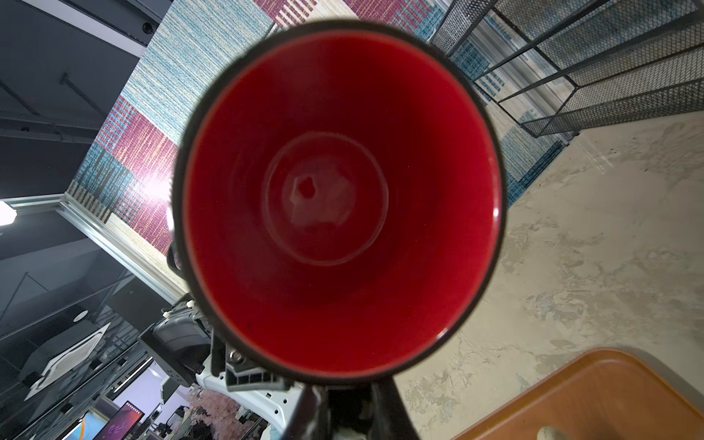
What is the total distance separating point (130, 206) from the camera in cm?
70.4

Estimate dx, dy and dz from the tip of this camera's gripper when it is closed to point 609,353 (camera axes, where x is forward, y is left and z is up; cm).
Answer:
(17.0, -28.1, -8.6)

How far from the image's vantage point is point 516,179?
656 millimetres

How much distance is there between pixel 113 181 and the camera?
2.272ft

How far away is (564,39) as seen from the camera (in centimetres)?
46.3

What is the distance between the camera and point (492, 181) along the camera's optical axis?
71 millimetres

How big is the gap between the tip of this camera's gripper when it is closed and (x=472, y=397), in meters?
0.383

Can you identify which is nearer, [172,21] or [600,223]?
[600,223]

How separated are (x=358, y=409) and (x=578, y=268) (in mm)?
446

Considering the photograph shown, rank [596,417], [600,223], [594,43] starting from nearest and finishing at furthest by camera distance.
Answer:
1. [596,417]
2. [600,223]
3. [594,43]

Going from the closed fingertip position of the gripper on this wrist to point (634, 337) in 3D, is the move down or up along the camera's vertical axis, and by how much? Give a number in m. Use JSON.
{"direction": "down", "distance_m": 0.070}

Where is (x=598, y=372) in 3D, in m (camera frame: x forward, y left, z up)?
(0.267, -0.270, -0.157)

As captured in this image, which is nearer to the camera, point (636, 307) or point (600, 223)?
point (636, 307)

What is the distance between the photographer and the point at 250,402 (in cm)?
42.0

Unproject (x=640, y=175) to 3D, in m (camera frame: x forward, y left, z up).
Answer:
(0.375, -0.444, 0.059)

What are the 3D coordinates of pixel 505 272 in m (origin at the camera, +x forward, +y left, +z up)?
(0.469, -0.298, -0.099)

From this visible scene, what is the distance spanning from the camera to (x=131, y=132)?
2.185 feet

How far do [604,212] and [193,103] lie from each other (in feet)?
2.901

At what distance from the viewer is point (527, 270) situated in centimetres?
43.2

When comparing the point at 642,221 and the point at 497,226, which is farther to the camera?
the point at 642,221

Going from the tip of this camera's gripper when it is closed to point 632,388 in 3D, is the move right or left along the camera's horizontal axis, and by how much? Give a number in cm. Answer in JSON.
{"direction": "right", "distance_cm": 27.6}

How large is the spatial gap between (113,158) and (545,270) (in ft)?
3.387

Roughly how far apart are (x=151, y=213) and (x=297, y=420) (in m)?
0.848

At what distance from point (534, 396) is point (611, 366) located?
8.5 centimetres

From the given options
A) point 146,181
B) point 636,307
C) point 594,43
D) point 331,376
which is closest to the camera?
point 331,376

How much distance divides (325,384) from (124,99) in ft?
2.918

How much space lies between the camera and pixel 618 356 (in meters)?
0.258
